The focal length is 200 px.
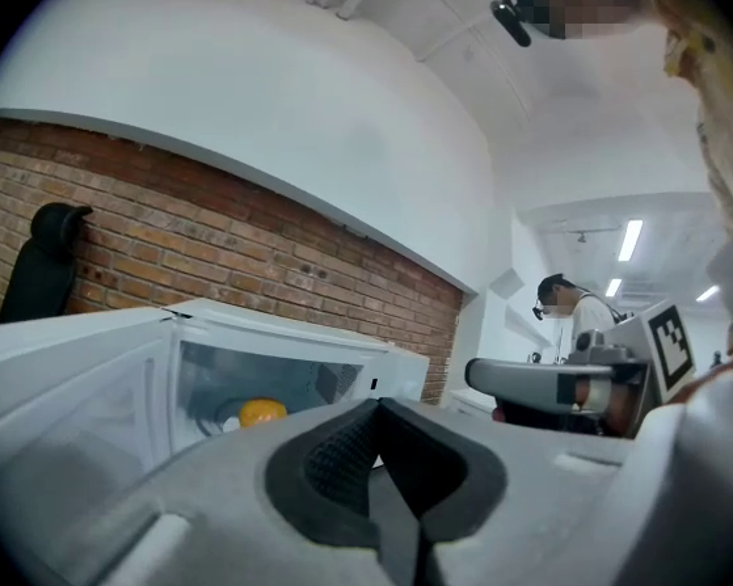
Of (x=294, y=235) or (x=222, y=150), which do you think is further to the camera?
(x=294, y=235)

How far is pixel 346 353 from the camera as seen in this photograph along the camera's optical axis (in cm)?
32.3

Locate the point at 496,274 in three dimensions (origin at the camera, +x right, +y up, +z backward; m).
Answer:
(0.924, 0.142, -1.248)

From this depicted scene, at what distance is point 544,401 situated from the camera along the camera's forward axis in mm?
79

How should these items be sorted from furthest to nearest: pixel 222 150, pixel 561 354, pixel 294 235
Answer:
pixel 561 354 > pixel 294 235 > pixel 222 150

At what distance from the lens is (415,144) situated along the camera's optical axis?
955 millimetres

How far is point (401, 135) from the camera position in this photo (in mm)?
901

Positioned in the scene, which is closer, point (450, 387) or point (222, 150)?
point (222, 150)

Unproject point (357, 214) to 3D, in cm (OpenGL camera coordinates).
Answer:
(-3.8, 31.3, -76.2)

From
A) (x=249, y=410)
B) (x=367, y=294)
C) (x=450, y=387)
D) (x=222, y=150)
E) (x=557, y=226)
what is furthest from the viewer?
(x=557, y=226)

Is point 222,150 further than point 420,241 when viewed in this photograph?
No

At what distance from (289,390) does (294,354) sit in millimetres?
318

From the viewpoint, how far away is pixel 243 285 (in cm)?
65.6

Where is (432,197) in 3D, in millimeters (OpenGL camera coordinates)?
(359, 541, -1018)

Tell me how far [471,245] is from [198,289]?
58.55 inches

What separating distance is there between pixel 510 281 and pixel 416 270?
2.670ft

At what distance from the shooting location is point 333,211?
2.454 ft

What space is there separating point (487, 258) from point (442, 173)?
0.702 meters

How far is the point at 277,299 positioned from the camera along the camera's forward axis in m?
0.722

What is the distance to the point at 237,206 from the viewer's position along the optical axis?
638 mm

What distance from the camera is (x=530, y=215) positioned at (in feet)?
4.185

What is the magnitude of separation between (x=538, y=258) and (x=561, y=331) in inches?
100.50

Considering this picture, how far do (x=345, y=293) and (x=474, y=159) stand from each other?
1570 mm
